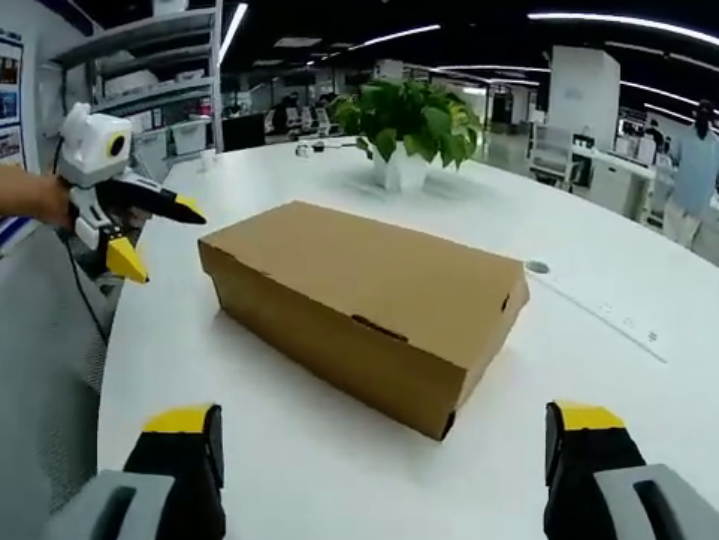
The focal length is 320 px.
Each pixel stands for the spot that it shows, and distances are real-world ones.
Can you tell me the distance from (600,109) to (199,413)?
5898 mm

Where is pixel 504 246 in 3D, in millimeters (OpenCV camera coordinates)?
(246, -41, 497)

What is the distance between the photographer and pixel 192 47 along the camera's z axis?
226.4 centimetres

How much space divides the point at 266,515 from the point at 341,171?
950 millimetres

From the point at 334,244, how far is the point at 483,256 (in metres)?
0.139

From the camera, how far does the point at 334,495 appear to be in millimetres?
175

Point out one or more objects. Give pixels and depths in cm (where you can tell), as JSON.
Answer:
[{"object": "grey chair", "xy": [8, 365]}, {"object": "closed brown cardboard shoe box", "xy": [362, 305], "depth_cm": 21.1}, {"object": "round white table", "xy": [679, 410]}, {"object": "potted green plant", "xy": [408, 126], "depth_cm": 65.6}, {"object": "small round inset", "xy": [538, 268], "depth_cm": 43.1}]

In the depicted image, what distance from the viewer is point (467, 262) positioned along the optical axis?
10.25 inches

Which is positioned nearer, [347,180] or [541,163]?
[347,180]

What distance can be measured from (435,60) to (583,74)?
3.014 metres

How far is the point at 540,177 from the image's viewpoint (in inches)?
114.72

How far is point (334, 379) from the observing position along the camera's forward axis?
25.6 centimetres

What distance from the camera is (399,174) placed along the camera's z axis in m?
0.753

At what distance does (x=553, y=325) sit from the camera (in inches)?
12.46

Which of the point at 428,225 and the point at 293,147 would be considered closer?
the point at 428,225

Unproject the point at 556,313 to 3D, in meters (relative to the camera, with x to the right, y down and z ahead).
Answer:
(0.244, 0.055, 0.335)

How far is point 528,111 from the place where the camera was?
4785mm

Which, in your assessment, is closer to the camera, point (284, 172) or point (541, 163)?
point (284, 172)
